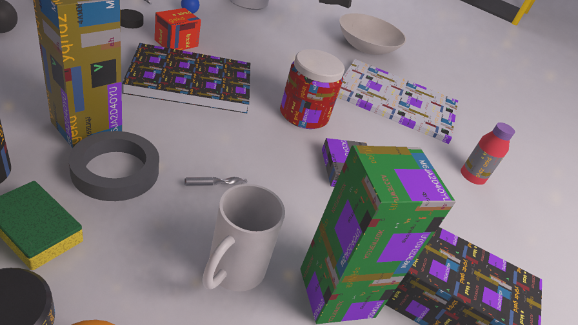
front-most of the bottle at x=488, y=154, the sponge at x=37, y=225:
The sponge
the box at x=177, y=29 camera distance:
0.821 meters
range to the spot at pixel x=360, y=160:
0.399 meters
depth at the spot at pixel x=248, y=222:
0.521 meters
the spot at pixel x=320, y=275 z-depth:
0.480 meters
